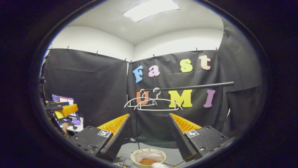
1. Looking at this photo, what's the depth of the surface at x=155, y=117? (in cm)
102.8 centimeters
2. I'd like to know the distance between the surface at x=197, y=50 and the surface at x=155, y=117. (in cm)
137.6 centimeters
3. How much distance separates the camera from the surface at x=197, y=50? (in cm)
88.6 centimeters
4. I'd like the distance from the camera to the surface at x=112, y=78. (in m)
1.239 meters
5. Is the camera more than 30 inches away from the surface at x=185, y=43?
yep
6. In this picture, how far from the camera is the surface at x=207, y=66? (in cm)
79.5 centimeters
